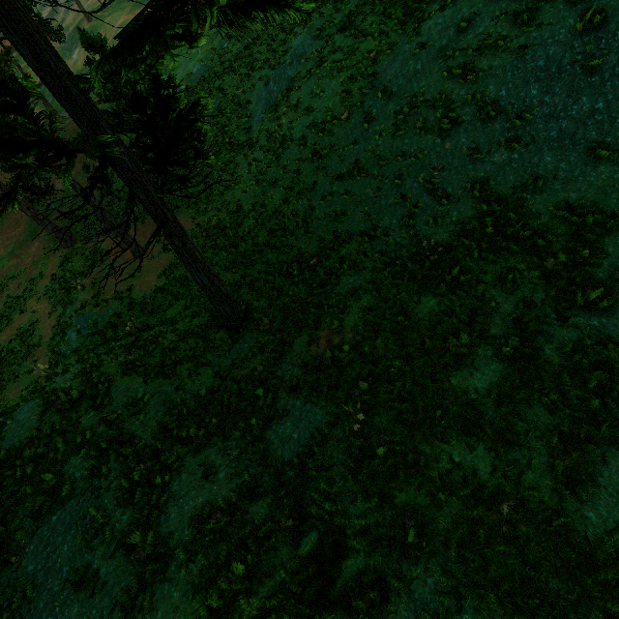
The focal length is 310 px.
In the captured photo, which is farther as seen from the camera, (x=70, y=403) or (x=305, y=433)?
(x=70, y=403)

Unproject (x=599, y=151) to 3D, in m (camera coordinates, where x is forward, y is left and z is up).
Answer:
(8.21, -7.68, 4.20)

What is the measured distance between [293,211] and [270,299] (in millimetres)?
4790

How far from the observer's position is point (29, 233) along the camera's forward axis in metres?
30.1

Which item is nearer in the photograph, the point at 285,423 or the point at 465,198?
the point at 285,423

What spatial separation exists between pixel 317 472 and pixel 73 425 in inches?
293

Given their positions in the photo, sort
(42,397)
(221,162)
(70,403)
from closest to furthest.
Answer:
(70,403) < (42,397) < (221,162)

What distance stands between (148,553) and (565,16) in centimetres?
1710

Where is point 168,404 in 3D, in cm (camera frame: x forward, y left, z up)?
(985, 448, -303)

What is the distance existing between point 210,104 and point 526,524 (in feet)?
49.4

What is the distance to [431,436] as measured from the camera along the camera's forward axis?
654cm

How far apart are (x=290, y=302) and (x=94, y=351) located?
9311 millimetres

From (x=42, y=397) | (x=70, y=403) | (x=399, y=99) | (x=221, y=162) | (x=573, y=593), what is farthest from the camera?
(x=221, y=162)

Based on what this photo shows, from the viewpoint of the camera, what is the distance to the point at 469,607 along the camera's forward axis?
4820 mm

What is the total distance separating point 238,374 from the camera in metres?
10.9

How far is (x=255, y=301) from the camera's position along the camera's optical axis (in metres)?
13.8

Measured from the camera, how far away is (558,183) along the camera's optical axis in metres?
8.74

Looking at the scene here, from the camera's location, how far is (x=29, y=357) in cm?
2166

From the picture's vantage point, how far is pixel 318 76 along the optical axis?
1708cm

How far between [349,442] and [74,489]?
681 centimetres

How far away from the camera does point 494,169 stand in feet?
32.0

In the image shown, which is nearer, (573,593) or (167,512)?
(573,593)

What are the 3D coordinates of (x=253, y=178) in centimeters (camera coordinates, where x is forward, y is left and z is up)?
(1881, 338, 797)
